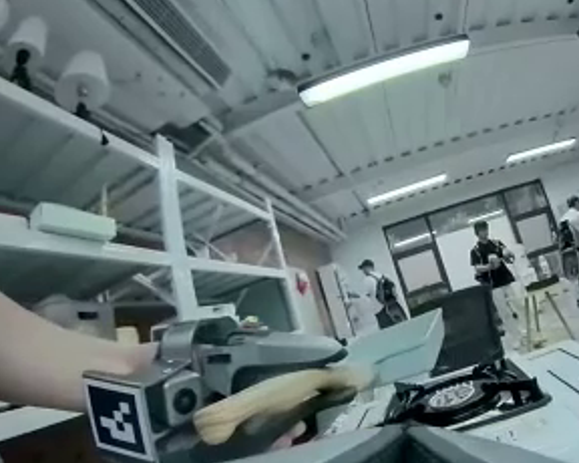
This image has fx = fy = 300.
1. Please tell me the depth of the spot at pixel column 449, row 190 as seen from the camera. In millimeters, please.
4148 mm
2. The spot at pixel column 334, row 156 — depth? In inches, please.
146.9 in
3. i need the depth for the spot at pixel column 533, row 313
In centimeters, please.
211.3 cm
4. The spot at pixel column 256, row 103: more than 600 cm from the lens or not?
no
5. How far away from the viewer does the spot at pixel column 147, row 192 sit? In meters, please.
1.539 m
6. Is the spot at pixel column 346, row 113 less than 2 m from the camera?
no
